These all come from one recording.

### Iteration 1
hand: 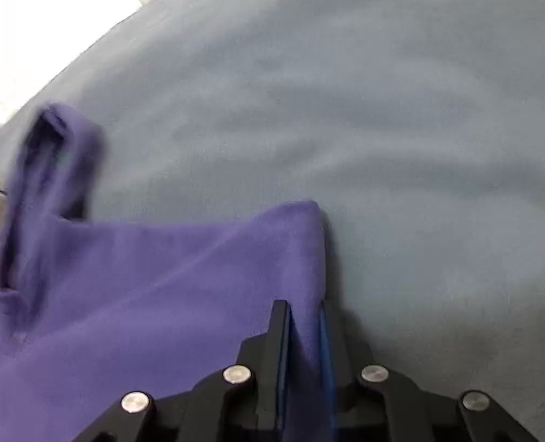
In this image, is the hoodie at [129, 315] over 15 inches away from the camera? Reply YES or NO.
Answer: NO
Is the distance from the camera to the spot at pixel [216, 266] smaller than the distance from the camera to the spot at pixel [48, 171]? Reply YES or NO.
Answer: YES
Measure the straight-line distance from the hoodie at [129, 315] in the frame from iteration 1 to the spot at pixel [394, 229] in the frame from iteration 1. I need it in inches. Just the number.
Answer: 5.6

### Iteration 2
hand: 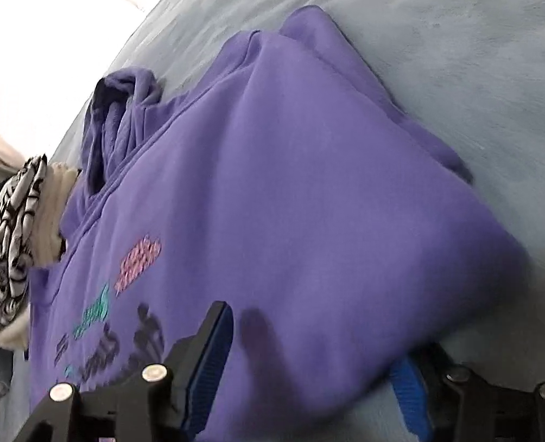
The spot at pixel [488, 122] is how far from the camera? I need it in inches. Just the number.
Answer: 4.0

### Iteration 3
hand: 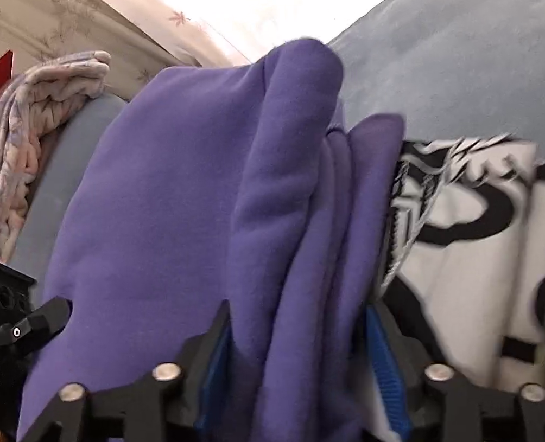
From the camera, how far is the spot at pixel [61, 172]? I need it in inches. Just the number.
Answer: 24.7
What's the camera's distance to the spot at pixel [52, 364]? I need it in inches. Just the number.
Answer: 5.9
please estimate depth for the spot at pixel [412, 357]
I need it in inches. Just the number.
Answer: 3.3
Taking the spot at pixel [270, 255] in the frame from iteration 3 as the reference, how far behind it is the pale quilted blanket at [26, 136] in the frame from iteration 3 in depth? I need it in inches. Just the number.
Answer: 18.9
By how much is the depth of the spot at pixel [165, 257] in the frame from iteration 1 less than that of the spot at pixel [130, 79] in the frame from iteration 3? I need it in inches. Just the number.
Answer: 36.8
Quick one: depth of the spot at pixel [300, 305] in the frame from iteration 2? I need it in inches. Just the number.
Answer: 4.2
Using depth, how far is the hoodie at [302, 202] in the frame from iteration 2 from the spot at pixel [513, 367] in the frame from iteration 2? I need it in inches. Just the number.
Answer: 3.5
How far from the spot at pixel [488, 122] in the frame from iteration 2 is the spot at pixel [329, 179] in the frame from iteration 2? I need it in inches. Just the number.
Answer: 2.6
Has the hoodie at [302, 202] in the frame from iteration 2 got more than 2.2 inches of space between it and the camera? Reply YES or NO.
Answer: YES
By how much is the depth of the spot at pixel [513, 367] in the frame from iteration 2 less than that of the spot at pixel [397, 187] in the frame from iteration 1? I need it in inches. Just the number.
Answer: 3.3
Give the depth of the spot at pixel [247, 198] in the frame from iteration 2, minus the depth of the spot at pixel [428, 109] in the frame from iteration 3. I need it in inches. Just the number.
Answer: -7.7
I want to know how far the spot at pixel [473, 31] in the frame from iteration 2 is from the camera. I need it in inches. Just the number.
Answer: 4.7
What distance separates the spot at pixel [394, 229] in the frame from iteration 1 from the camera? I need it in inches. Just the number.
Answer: 5.6
